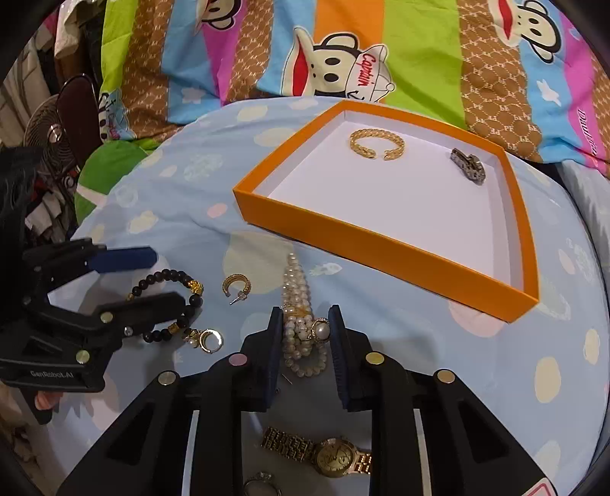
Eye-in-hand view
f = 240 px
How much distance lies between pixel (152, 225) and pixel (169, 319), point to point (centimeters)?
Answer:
Around 12.2 centimetres.
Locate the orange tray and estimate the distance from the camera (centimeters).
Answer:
(385, 244), 11.8 centimetres
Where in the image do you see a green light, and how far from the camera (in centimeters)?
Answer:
I can't see the green light here.
